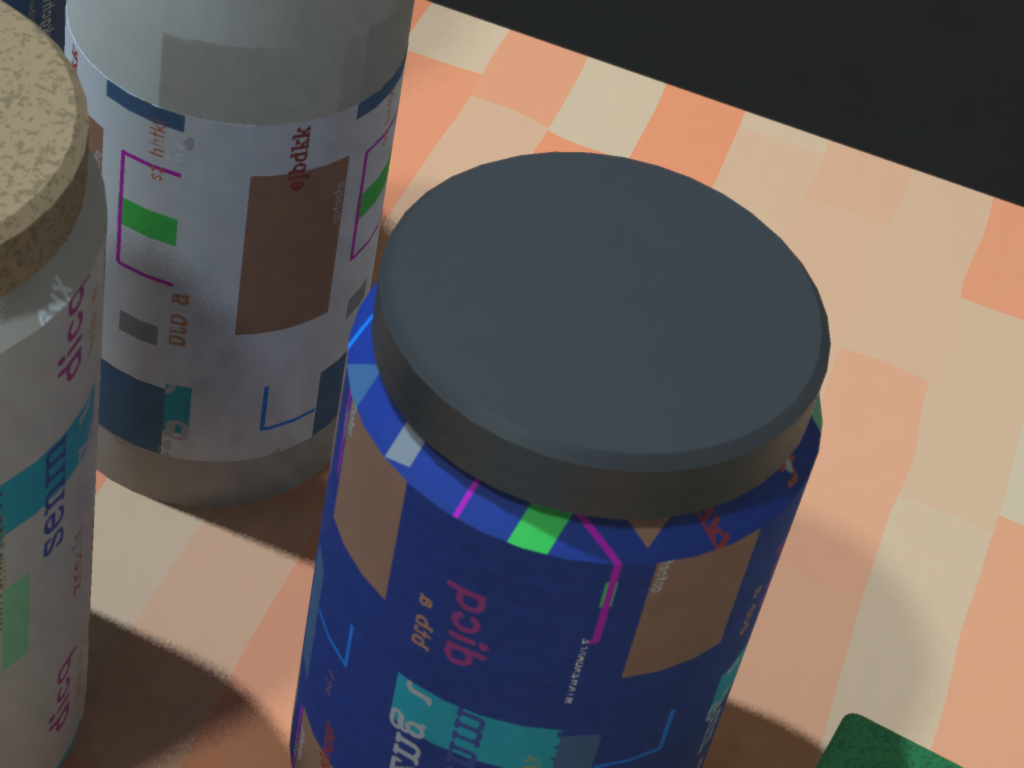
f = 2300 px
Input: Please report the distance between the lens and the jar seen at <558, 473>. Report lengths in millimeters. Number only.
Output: 351
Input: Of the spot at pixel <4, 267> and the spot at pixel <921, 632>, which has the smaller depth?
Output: spot at pixel <4, 267>
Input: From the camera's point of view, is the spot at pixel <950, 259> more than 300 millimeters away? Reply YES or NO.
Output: YES
